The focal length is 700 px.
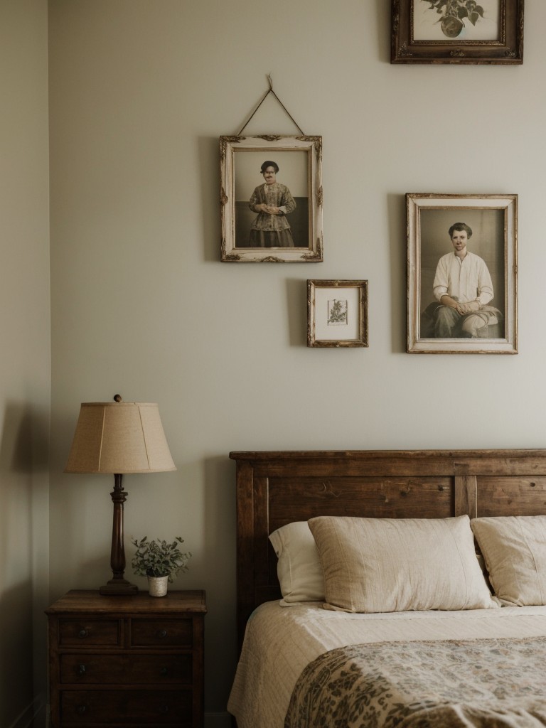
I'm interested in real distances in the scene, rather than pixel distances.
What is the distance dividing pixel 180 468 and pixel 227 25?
6.04 ft

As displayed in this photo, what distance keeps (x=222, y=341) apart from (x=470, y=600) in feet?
4.42

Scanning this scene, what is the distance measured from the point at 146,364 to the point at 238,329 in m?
0.40

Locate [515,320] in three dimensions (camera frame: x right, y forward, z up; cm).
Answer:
(101, 293, 18)

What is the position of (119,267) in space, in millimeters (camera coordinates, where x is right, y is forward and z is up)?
(-628, 2887, 395)

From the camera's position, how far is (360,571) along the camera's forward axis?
2346mm

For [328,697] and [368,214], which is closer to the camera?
[328,697]

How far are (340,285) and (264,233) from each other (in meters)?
0.38

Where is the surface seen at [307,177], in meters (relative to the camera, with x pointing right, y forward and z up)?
(0.14, 2.91, 0.77)

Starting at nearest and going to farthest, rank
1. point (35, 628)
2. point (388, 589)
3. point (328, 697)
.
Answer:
point (328, 697), point (388, 589), point (35, 628)

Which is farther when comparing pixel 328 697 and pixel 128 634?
pixel 128 634

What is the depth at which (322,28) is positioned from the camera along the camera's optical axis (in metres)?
2.95

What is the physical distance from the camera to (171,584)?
9.25ft

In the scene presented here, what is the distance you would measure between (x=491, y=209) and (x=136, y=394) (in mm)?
1664

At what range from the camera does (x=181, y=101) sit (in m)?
2.92

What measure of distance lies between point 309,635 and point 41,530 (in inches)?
49.7

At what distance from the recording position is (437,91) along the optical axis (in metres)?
2.98

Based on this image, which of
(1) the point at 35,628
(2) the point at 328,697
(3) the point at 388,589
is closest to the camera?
(2) the point at 328,697

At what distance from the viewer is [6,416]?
250 centimetres

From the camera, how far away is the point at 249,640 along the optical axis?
247 cm

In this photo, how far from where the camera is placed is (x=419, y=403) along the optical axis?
9.61 feet

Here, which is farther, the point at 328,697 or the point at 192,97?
the point at 192,97

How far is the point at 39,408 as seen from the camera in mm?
2779
